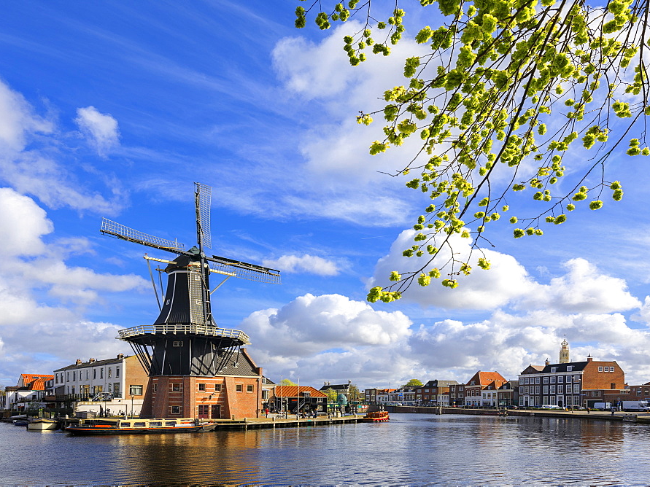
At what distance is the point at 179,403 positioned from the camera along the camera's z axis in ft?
196

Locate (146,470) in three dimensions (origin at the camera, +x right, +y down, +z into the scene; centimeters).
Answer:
(-916, 1170, 3153)

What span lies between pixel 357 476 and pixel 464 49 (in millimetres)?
27132

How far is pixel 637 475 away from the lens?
31.1 meters

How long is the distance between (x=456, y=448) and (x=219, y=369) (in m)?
27.3

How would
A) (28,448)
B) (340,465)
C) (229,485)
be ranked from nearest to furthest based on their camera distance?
(229,485)
(340,465)
(28,448)

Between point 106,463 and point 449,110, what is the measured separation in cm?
3261

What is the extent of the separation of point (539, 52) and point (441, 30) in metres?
1.25

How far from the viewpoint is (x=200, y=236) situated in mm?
66666

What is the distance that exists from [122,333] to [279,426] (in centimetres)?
1994

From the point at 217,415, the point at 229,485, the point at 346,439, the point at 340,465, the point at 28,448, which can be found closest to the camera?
the point at 229,485

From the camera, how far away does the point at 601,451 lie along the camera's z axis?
4300cm

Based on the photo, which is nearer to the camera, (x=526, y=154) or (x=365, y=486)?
(x=526, y=154)

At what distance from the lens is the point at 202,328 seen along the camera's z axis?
59.5 m

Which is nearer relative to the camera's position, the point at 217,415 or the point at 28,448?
the point at 28,448

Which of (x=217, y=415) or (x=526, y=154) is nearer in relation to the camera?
(x=526, y=154)

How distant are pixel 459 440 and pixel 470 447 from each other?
266 inches

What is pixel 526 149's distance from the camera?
9.40m

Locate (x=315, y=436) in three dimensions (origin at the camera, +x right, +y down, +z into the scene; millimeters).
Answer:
(-858, 17462, 55377)

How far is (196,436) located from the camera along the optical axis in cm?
5147

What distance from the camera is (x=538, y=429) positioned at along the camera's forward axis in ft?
226

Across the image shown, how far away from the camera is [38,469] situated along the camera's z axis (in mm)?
32639

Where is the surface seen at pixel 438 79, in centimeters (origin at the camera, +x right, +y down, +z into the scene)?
(150, -216, 803)
